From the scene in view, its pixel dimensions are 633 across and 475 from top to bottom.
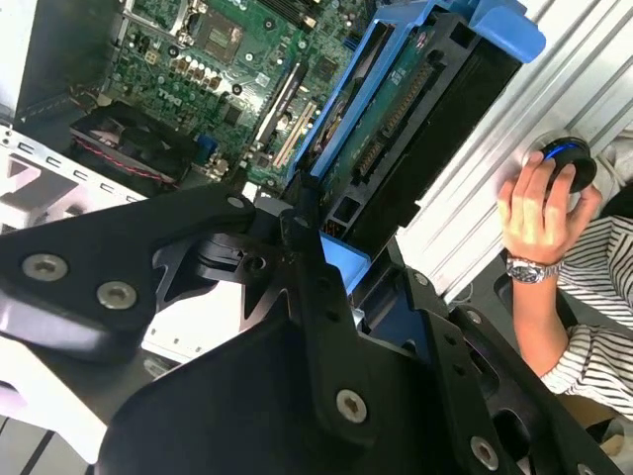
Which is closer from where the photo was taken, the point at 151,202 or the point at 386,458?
the point at 386,458

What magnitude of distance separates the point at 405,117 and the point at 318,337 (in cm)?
7.4

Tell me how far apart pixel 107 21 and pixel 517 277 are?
583 mm

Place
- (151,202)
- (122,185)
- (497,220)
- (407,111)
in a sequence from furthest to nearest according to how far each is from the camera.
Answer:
(497,220), (122,185), (407,111), (151,202)

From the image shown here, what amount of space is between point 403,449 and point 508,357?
5.2cm

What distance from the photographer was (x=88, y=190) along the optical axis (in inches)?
20.05

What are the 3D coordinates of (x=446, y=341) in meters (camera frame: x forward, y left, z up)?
(0.092, -0.031, -0.025)

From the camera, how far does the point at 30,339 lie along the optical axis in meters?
0.062

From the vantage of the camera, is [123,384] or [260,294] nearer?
[123,384]

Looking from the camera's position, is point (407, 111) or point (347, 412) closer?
point (347, 412)

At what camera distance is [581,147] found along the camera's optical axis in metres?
0.443

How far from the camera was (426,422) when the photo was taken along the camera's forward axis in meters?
0.075

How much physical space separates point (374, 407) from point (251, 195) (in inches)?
16.52

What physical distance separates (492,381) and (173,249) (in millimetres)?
88

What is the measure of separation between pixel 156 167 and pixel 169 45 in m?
0.157

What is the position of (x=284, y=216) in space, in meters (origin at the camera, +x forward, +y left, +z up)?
(0.119, 0.009, 0.006)

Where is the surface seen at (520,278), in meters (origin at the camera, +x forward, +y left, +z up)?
(0.551, -0.291, -0.061)

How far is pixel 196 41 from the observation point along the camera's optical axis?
1.330ft

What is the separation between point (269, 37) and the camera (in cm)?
40.5

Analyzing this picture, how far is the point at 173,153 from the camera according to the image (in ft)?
1.226

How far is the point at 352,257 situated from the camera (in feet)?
0.409

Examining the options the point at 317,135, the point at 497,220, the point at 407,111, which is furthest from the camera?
the point at 497,220

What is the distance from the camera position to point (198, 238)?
0.096 meters
